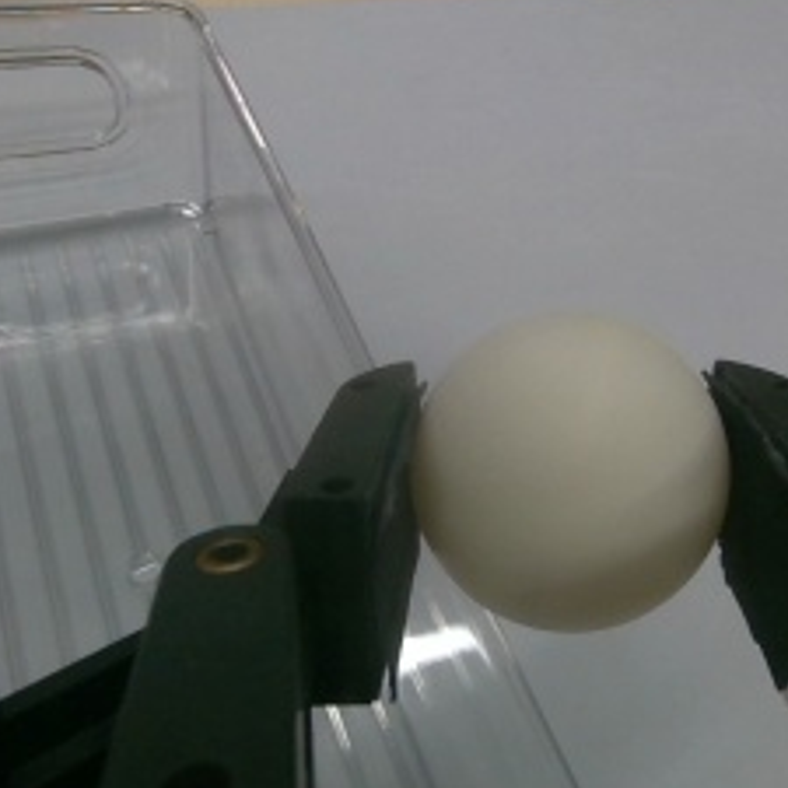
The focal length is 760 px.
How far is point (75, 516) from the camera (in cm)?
19.3
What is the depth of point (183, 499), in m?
0.20
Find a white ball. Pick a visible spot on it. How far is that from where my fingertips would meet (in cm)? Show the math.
Where the fingertips would meet: at (555, 429), depth: about 11.4 cm
White ball: at (569, 453), depth: about 7.0 cm
Forward = object depth - fingertip depth = 7.0 - 11.4 = -4.4 cm
Right of the fingertips: about -0.2 cm
Down from the fingertips: about -0.1 cm
Distance = sqrt(forward^2 + right^2 + down^2) = sqrt((-4.4)^2 + (-0.2)^2 + (-0.1)^2) = 4.4 cm
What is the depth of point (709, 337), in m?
0.28
